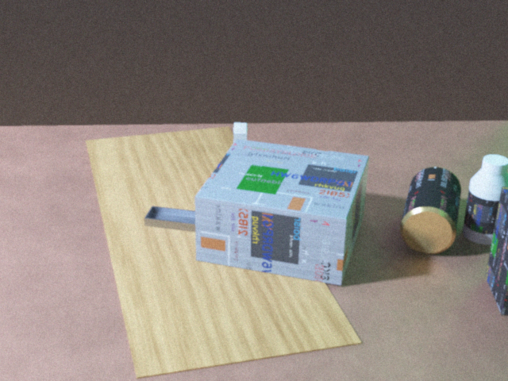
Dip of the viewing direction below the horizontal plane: 28°
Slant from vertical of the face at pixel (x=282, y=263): 0°
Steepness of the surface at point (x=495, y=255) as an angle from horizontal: 90°
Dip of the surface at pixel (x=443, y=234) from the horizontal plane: 90°
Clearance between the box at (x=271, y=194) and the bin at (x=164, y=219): 2.2 centimeters
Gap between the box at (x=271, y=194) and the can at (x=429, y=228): 5.3 centimeters
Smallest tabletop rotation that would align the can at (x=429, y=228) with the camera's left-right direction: 74°
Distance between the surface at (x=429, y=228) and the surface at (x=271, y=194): 20.0 centimeters
